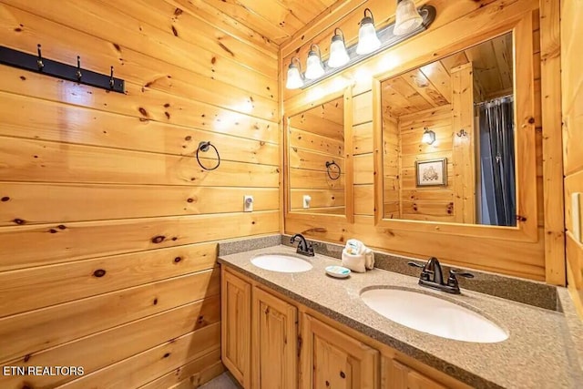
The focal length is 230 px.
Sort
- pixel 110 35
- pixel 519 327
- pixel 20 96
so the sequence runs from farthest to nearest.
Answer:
pixel 110 35 > pixel 20 96 > pixel 519 327

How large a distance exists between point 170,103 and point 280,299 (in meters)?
1.26

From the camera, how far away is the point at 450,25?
1.09 metres

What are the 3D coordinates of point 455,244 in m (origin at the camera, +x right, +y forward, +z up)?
(0.74, 1.05, -0.23)

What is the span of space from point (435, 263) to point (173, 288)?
4.59ft

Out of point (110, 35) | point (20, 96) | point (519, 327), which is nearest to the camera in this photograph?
point (519, 327)

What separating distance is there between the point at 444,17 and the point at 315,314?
147 centimetres

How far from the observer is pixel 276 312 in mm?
1105

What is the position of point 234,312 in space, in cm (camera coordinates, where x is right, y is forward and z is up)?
(-35, 142, -71)

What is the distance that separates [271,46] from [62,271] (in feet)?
6.57

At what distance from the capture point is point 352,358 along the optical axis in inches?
31.2

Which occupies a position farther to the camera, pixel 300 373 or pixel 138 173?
pixel 138 173

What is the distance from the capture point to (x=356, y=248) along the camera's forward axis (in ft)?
4.15

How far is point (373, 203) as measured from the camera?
4.51 ft

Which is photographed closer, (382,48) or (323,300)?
(323,300)

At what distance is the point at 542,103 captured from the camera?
0.86m

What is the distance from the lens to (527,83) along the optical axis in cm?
89

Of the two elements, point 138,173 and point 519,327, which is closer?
point 519,327

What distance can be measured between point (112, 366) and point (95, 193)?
871 mm

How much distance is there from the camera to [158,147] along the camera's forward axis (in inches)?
52.8

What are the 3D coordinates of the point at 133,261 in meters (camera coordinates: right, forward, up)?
(-0.84, 1.24, -0.35)

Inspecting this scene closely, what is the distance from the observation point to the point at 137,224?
126 cm

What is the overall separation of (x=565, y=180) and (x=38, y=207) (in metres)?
2.04
